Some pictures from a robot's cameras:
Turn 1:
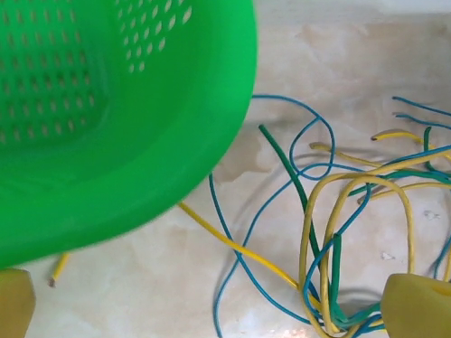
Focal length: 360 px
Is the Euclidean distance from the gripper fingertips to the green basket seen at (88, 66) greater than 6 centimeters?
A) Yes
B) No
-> A
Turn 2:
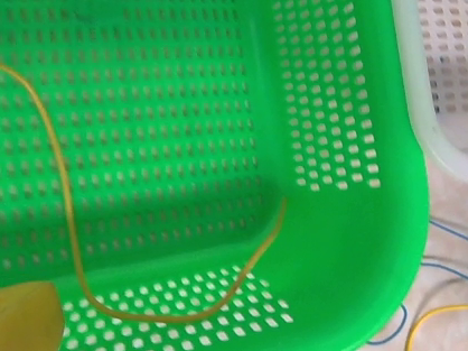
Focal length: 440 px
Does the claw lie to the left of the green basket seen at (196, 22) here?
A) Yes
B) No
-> B
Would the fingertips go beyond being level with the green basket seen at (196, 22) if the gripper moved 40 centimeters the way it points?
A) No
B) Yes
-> B
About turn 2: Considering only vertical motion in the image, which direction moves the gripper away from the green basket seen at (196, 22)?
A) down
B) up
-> A
